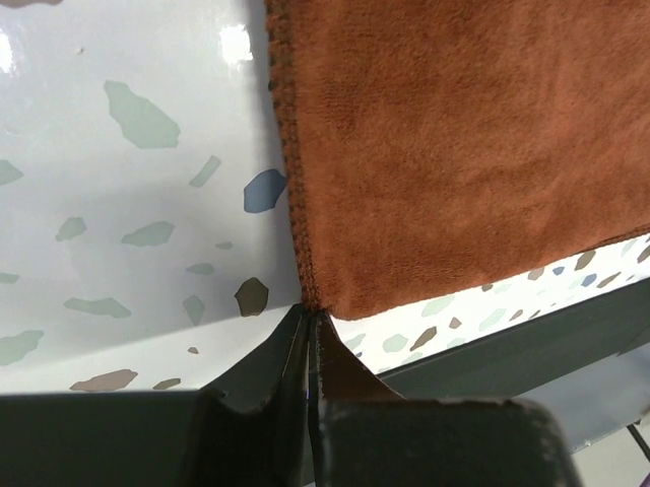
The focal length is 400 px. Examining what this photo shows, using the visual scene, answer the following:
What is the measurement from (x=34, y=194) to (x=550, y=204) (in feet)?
0.598

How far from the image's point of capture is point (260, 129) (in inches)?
4.13

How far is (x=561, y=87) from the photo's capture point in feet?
0.424

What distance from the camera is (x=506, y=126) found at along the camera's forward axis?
13.0cm

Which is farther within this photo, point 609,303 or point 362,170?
point 609,303

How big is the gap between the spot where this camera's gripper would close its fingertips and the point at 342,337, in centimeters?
4.4

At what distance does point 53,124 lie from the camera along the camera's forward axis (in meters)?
0.085

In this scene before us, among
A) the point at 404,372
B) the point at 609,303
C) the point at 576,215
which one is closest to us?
the point at 576,215

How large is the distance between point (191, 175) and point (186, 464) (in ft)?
0.287

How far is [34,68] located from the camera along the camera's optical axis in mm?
78

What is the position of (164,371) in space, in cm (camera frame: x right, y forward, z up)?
(-6.5, 15.3, -4.9)

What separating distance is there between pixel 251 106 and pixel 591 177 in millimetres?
151

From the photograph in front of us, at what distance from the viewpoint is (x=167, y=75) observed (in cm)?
8.8

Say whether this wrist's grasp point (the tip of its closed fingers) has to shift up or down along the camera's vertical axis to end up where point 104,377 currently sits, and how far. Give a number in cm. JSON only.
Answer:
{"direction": "down", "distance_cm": 2.3}

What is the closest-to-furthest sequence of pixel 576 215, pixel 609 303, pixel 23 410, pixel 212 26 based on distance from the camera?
pixel 23 410 < pixel 212 26 < pixel 576 215 < pixel 609 303

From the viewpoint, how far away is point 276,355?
3.72 inches

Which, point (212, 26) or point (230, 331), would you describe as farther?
point (230, 331)

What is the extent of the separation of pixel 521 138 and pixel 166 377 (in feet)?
0.526

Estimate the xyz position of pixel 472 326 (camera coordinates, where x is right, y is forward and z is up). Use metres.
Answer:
(0.084, 0.234, -0.047)

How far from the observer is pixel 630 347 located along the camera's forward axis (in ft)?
1.295

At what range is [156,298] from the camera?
0.420 ft

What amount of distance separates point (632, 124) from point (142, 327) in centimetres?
20.3

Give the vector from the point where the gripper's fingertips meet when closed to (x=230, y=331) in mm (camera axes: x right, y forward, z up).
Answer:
(-31, 4, -8)

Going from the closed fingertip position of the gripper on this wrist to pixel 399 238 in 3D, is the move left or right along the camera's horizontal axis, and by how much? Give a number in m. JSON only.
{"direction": "right", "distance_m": 0.034}

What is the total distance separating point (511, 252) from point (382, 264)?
2.62 inches

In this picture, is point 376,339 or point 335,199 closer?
point 335,199

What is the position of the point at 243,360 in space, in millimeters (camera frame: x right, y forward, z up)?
(-21, 92, -27)
